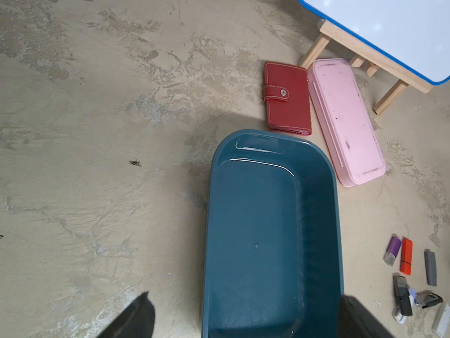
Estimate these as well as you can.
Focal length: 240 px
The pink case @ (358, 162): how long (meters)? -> 0.199 m
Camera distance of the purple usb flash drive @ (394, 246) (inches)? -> 16.0 in
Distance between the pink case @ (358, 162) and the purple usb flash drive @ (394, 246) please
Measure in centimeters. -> 15.5 cm
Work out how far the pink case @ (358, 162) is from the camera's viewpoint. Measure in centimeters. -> 37.5 cm
